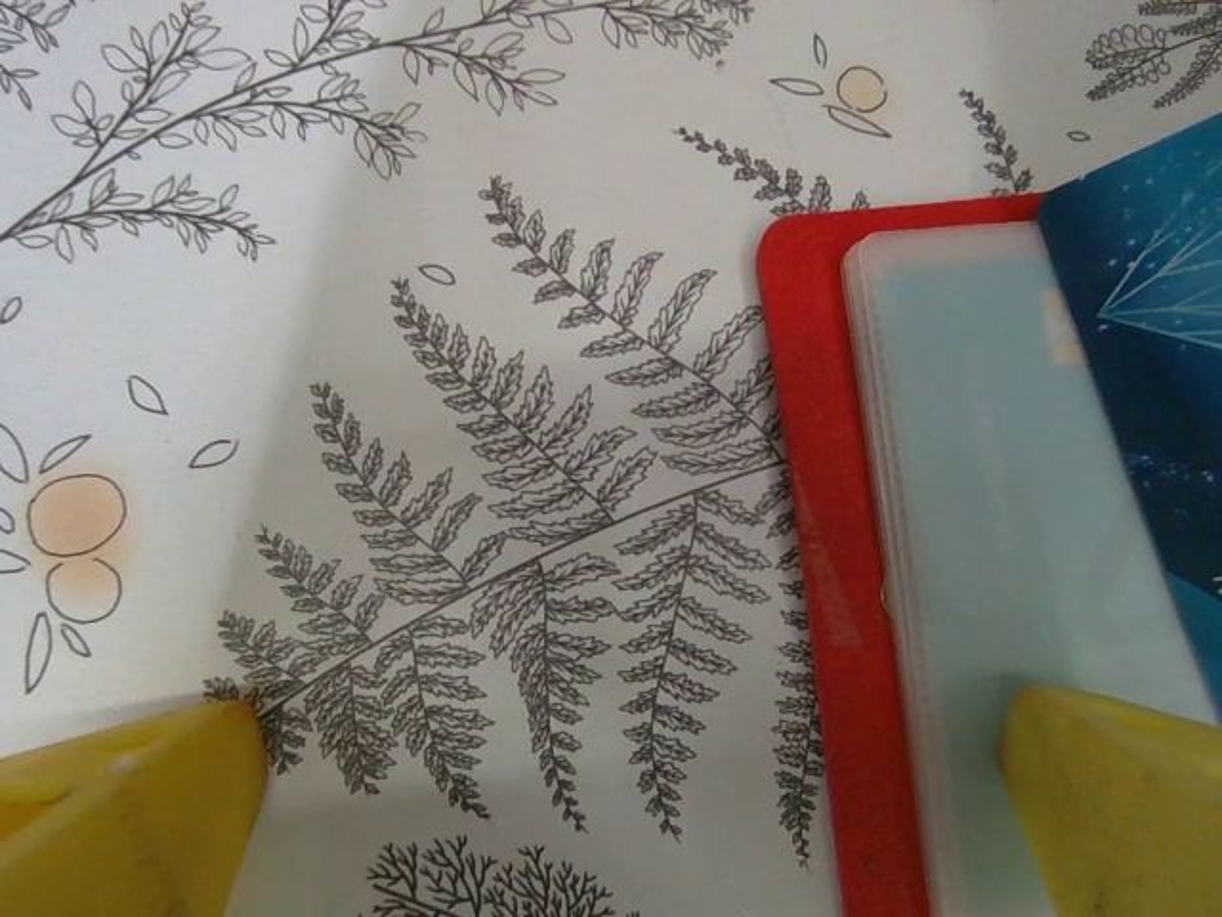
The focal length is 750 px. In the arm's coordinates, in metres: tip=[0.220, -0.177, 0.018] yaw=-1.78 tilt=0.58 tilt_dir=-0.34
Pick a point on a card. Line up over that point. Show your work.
Card: at (1146, 363)
Where the gripper would land: (627, 721)
Error right in the image ≈ 0.068 m
Error up in the image ≈ 0.046 m
Image right, in the arm's axes = (cos(yaw), sin(yaw)) = (cos(-1.78), sin(-1.78)) = (-0.208, -0.978)
Image up, in the arm's axes = (-sin(yaw), cos(yaw)) = (0.978, -0.208)
Move = error right * image right + error up * image up = 0.068 * (-0.208, -0.978) + 0.046 * (0.978, -0.208) = (0.031, -0.076) m
New position = tip + move = (0.220, -0.177) + (0.031, -0.076) = (0.251, -0.253) m
Length of the move = sqrt(0.031^2 + (-0.076)^2) = 0.082 m
Lined up before the move (within 0.02 m)? 0.082 >= 0.02, so no
